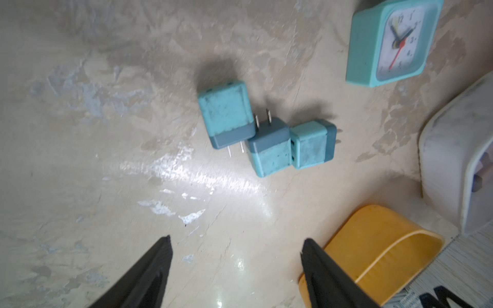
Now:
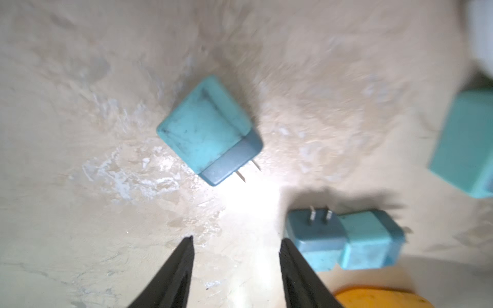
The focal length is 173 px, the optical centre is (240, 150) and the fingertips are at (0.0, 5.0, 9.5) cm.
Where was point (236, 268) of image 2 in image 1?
[212, 195]
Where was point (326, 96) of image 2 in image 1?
[269, 8]
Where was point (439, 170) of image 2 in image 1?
[351, 76]
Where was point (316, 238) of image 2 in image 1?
[268, 134]
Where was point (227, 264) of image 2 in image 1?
[203, 192]
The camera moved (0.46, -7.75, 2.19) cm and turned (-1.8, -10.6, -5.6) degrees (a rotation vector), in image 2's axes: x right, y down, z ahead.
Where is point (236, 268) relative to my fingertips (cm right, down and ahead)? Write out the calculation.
Same point in image 1: (212, 195)
Lens distortion: small
Corrected for the turn = (212, 195) rotated by (1.8, 10.6, 5.6) degrees = (240, 187)
Shift in y = 187 - 268 = -81 px
Pixels from centre = 187 - 150 = 37 px
Depth = (focal length · move down - pixels from centre · move ahead) / shift = (173 · (-7.75) - 37 · 2.19) / (-81) = (-1340.75 - 81.03) / (-81) = -1421.78 / (-81) = 17.6 cm
Right of the camera ≈ -0.4 cm
Down from the camera ≈ 11.3 cm
Offset = (right, down, depth) - fingertips = (-0.4, 11.3, 17.6) - (0.0, 5.0, 9.5) = (-0.4, 6.3, 8.1) cm
Would closing now pinch that exact spot? no
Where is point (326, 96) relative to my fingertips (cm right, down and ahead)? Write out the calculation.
Same point in image 1: (269, 8)
Lens distortion: small, but non-square pixels can throw off triangulation
Estimated depth ≈ 11.0 cm
Right of the camera ≈ 5.5 cm
Down from the camera ≈ -3.2 cm
Offset = (right, down, depth) - fingertips = (5.5, -3.2, 11.0) - (0.0, 5.0, 9.5) = (5.5, -8.2, 1.5) cm
Would closing now pinch that exact spot? no
